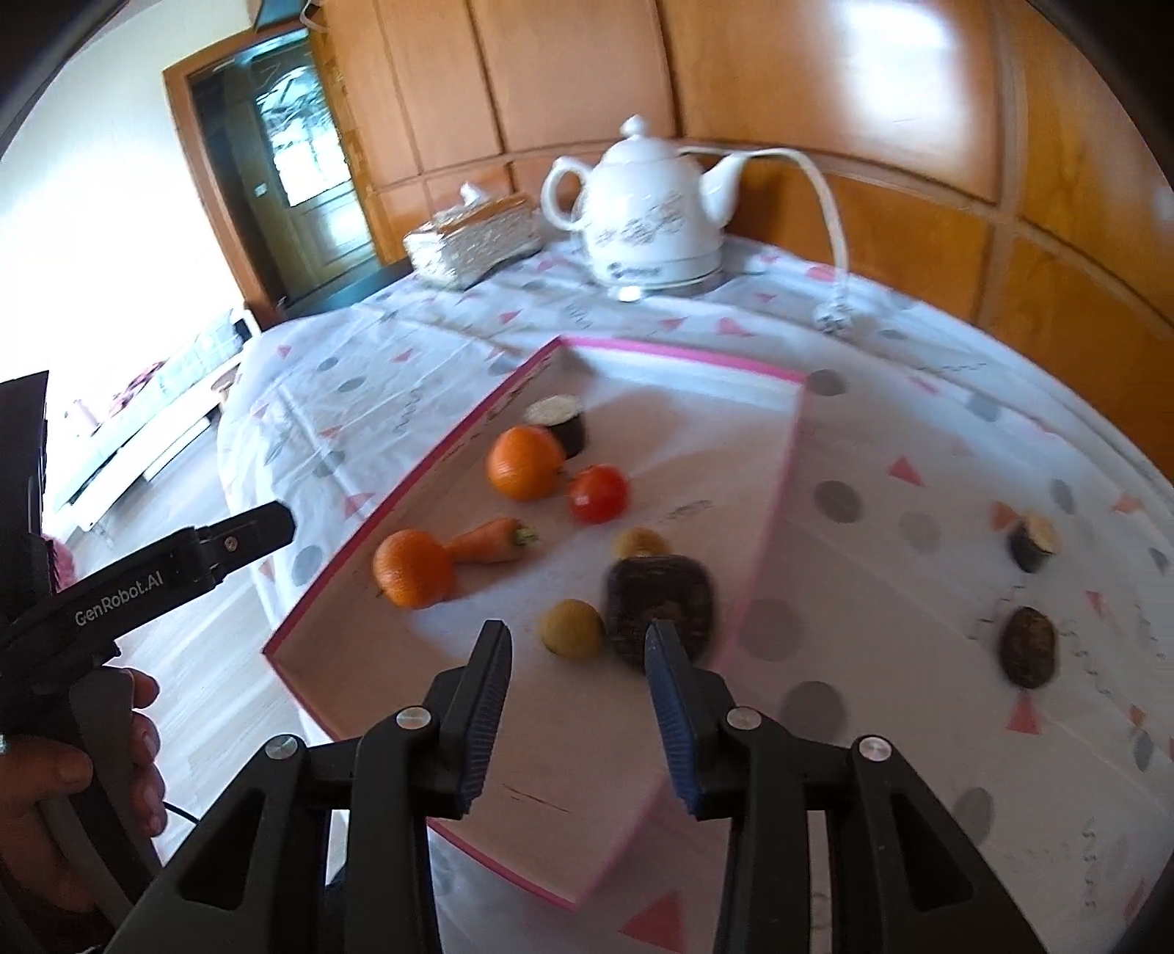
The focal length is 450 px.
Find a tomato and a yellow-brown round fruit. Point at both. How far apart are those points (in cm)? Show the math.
Tomato: at (596, 494), depth ≈ 22.2 cm
Yellow-brown round fruit: at (569, 627), depth ≈ 17.7 cm
Gap across the image ≈ 5.6 cm
Depth gap = 22.2 - 17.7 = 4.5 cm
Total distance = √(gap across the image² + depth gap²) = √(5.6² + 4.5²) = 7.2 cm
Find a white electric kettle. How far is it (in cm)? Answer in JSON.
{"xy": [654, 216], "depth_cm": 35.8}
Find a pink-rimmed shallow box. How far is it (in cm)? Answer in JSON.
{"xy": [698, 428], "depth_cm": 27.3}
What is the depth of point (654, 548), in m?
0.19
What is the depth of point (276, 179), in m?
2.41
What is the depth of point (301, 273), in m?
3.11
